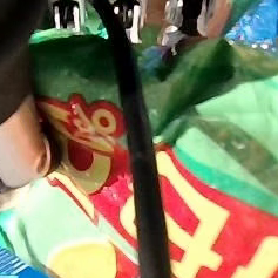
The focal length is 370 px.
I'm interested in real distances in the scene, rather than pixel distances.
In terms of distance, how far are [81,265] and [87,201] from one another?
0.02 metres

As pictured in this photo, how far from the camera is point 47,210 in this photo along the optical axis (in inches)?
4.56

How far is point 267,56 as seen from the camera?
0.343ft

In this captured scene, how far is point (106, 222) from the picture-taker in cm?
11.0

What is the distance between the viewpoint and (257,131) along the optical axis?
97mm

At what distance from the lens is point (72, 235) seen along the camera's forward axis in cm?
11.6

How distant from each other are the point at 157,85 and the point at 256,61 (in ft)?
0.09

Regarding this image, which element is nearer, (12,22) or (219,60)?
(12,22)

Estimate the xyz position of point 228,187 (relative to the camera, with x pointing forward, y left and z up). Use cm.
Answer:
(9.6, -2.1, -1.1)

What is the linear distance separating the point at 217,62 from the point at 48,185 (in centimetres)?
6.3

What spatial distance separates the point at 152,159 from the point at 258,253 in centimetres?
3.6

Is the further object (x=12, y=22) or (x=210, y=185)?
(x=210, y=185)

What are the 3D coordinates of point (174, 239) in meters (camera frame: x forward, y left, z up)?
(0.100, -0.008, -0.025)

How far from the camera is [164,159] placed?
0.10 metres

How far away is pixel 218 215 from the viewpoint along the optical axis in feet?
0.32

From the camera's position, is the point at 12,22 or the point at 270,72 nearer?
the point at 12,22

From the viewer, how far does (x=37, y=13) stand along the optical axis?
6.7 centimetres
